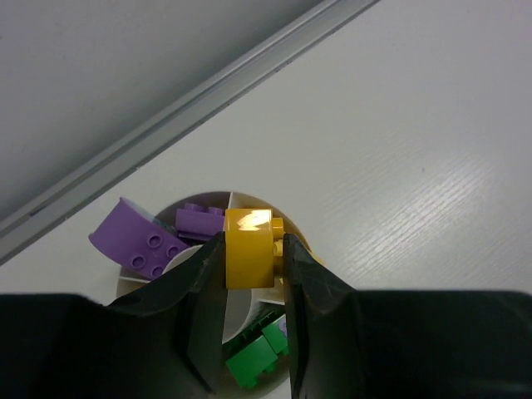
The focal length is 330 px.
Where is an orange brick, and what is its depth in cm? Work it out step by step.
Location: (248, 259)
Endpoints: (254, 209), (254, 288)
Span in pixels = 288 - 209 = 79 px
True span ≈ 3.2 cm
Distance = focal length · true span / span in pixels = 330 · 3.2 / 79 = 13.4 cm
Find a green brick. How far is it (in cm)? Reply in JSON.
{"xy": [253, 363], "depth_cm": 22.1}
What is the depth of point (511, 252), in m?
0.29
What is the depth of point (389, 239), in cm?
31.0
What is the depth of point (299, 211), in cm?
32.6
